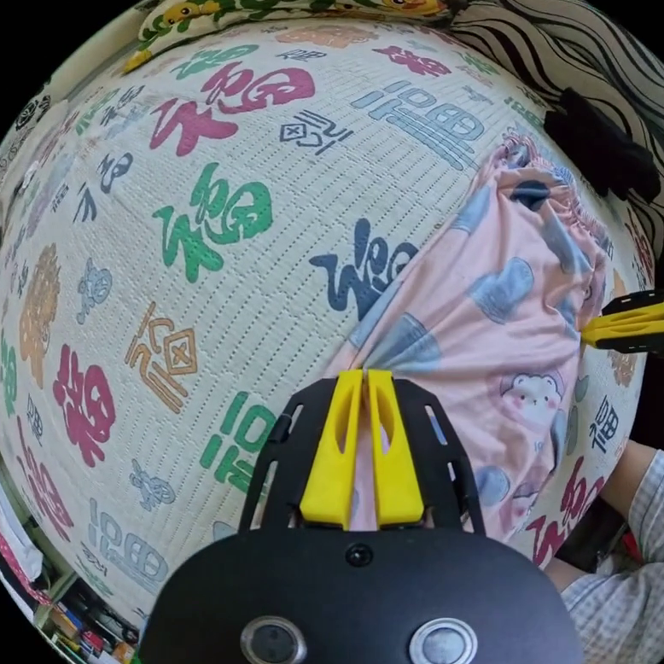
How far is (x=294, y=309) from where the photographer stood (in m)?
0.209

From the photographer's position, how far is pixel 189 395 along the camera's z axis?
20.3 centimetres

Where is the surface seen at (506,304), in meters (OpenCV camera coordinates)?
(0.169, -0.033, 0.195)

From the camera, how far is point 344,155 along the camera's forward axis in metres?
0.227

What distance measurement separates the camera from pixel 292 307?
20.9 centimetres

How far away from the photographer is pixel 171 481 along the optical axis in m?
0.195

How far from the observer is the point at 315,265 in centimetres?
21.3

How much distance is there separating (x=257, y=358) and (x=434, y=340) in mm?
156

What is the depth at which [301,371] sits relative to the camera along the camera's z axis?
0.206 metres

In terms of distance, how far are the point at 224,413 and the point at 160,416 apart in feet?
0.253

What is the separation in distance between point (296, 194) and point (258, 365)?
0.168m

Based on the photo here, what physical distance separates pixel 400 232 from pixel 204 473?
0.307 metres

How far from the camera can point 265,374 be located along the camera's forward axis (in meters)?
0.205

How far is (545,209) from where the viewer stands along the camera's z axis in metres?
0.189

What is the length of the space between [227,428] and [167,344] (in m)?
0.099

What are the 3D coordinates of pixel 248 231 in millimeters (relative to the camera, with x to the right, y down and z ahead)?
(-80, -96, 214)

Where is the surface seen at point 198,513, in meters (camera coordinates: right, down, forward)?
(-0.156, 0.188, 0.193)

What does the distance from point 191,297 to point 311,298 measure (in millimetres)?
115
